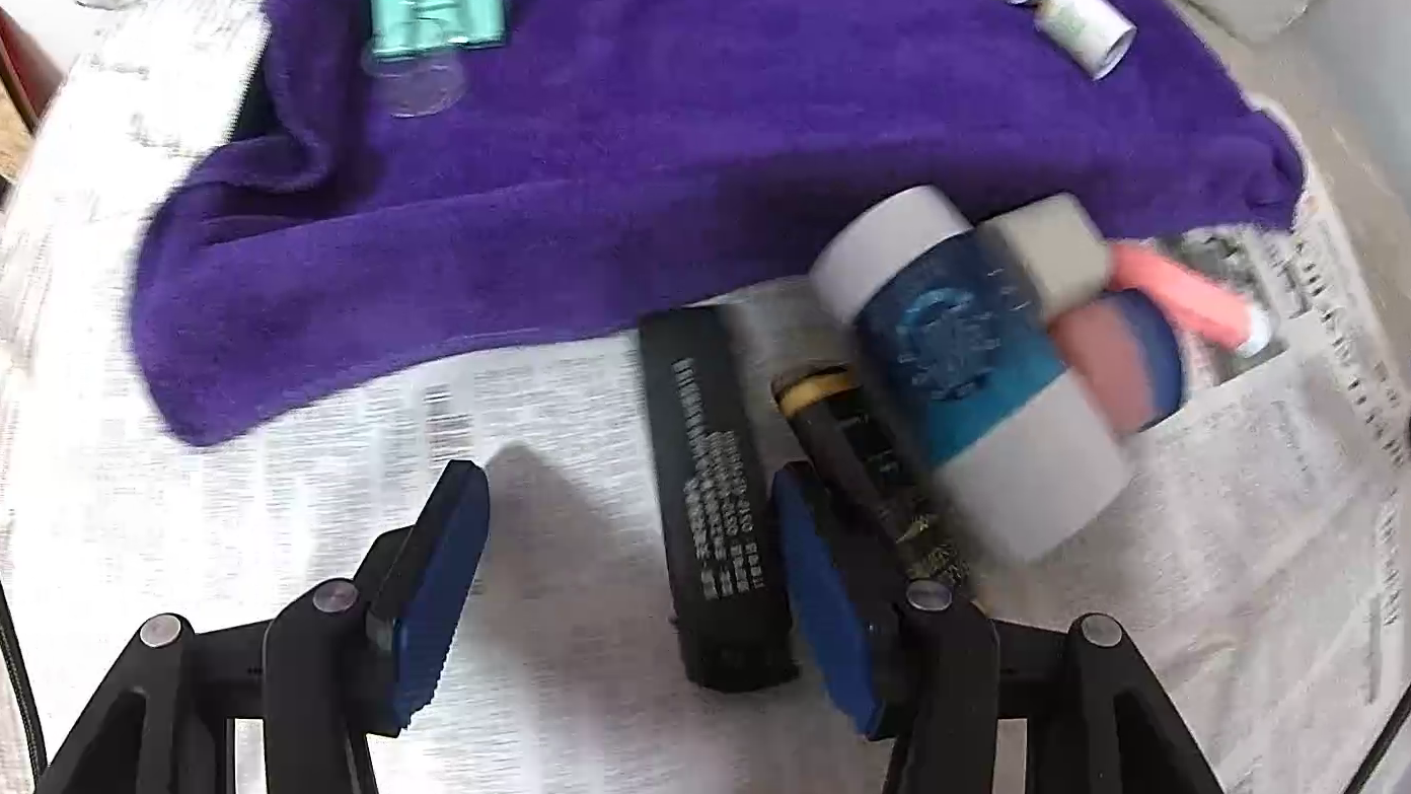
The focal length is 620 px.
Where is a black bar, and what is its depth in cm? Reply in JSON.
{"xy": [719, 514], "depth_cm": 10.9}
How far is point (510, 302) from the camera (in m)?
0.13
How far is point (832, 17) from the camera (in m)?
0.18
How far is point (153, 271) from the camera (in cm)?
11.3
